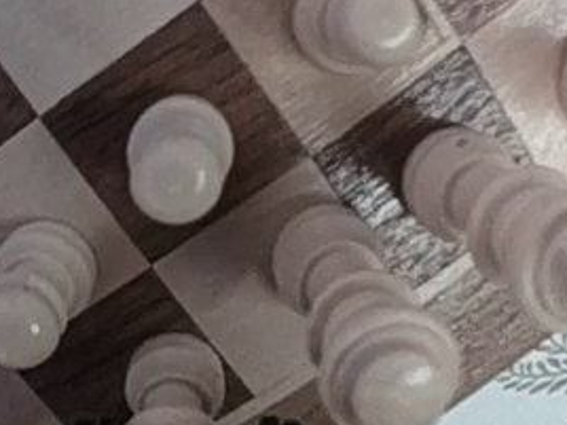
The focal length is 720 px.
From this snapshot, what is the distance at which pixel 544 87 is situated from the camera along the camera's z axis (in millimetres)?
115

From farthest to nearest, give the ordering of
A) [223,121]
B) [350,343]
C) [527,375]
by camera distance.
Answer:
[527,375] > [223,121] > [350,343]

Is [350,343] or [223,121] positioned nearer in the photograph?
[350,343]

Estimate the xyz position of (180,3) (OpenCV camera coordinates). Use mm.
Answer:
(-15, -31, 104)

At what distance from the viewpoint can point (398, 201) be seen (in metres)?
0.116

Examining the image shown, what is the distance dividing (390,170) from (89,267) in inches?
1.94

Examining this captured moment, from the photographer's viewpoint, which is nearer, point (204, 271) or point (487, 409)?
point (204, 271)

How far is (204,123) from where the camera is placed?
100 millimetres

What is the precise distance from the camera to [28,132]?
0.106 meters

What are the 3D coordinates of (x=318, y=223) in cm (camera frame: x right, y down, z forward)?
(0.5, 0.2, 10.8)

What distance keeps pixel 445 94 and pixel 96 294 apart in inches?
2.54

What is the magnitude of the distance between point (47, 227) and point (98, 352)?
2.4 centimetres

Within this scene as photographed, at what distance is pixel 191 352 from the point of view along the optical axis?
0.116 metres

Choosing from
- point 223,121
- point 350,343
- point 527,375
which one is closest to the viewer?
point 350,343

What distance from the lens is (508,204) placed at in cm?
8.3

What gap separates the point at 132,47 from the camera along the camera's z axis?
0.343 ft

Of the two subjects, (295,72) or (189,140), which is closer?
(189,140)

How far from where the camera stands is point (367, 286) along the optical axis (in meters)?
0.085

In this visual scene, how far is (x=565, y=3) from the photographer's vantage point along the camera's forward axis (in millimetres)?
111

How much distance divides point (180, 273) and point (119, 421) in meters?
0.030

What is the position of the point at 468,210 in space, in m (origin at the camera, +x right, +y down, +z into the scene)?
(0.025, 0.000, 0.095)

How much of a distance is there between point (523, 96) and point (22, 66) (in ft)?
0.265
